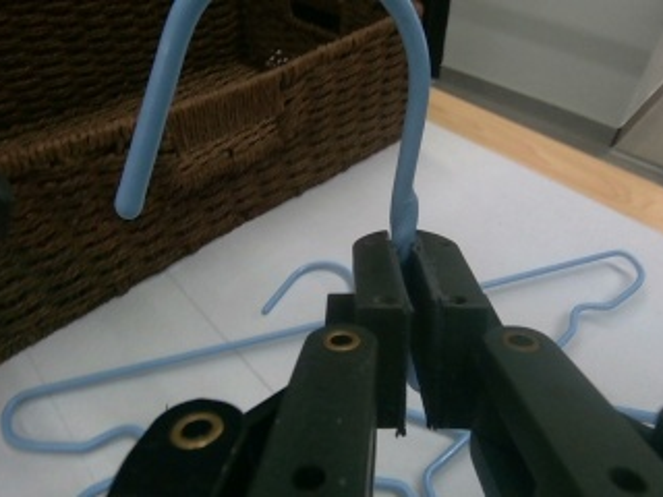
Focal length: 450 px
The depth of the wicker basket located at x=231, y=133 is 29.6 centimetres.
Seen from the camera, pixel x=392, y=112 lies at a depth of 40.0 centimetres.
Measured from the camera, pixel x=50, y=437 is 24.1 centimetres away.
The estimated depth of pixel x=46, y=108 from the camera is 45.3 centimetres.
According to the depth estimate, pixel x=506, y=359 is 6.7 centimetres from the camera.
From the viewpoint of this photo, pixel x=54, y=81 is 44.4 centimetres away.
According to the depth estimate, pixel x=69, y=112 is 46.7 centimetres from the camera.
